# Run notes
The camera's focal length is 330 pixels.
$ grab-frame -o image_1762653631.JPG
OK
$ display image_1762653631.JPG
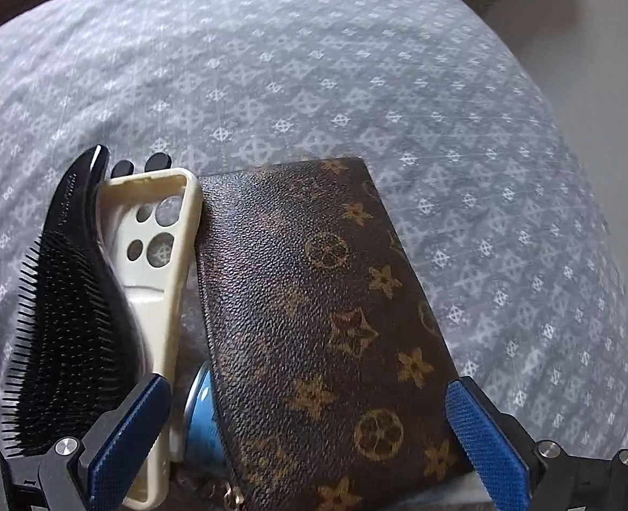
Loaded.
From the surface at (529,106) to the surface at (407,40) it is 166 millimeters.
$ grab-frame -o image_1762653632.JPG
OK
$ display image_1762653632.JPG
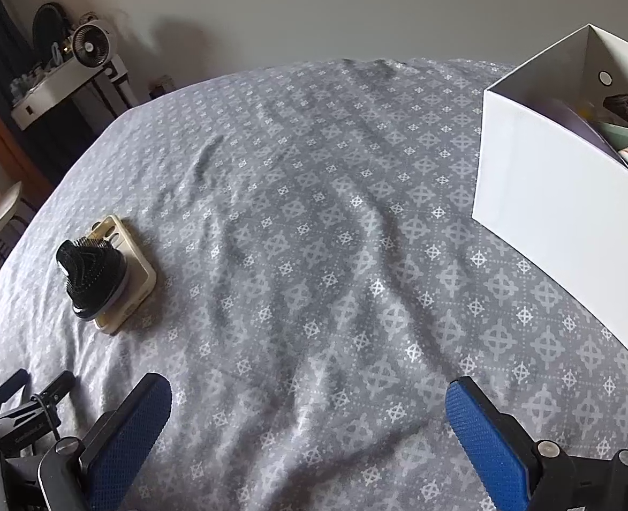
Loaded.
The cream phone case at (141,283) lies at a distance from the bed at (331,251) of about 170 millimeters.
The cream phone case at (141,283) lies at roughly 259 millimeters from the camera.
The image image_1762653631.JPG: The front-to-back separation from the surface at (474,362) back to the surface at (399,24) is 115 millimeters.
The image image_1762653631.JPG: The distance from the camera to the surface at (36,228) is 201 millimeters.
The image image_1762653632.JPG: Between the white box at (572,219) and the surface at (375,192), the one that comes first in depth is the white box at (572,219).
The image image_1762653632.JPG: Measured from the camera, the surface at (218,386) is 201 millimeters away.
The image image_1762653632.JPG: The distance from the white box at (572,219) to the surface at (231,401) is 242 millimeters.
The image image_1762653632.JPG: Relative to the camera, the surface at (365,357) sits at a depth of 194 millimeters.
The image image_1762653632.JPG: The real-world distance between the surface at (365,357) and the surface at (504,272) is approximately 114 millimeters.
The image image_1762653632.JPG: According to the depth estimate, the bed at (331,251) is 245 millimeters from the camera.
